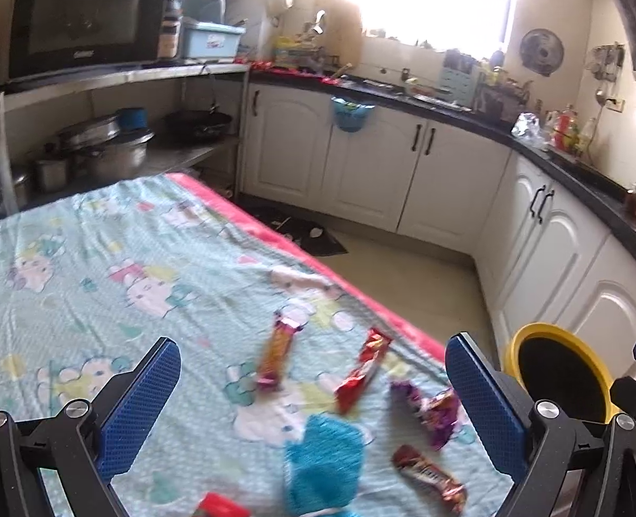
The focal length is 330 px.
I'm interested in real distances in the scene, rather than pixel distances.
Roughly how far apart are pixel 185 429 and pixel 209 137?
131.8cm

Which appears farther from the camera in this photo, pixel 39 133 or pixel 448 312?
pixel 448 312

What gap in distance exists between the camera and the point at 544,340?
0.501 m

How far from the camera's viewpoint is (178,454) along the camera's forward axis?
209 millimetres

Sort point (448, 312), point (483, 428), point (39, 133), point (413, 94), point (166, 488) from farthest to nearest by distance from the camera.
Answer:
1. point (413, 94)
2. point (448, 312)
3. point (39, 133)
4. point (166, 488)
5. point (483, 428)

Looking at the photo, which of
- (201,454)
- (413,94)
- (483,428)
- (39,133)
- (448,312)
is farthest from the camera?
(413,94)

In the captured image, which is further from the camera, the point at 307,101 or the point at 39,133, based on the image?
the point at 307,101

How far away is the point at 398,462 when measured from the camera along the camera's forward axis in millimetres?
237

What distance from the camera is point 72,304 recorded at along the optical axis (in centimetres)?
29.9

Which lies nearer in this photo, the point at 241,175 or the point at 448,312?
the point at 448,312

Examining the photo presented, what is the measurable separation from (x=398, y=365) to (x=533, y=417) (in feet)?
0.930

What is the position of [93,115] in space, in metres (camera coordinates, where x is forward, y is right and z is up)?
(0.947, -0.859, 0.549)

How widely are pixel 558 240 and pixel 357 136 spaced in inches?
37.47

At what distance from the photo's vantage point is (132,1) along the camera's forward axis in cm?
48.1

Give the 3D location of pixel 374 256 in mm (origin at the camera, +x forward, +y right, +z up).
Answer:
(1582, 277, 12)

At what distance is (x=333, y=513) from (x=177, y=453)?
12.9 centimetres

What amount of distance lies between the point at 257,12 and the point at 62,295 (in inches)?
68.87

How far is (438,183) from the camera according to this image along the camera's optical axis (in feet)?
4.650

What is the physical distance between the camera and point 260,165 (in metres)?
1.581

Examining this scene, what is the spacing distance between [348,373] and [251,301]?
0.453 ft

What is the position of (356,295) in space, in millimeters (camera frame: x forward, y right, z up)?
(420, 49, -47)

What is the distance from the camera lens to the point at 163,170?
1.013m

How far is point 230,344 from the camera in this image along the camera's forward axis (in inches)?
12.44
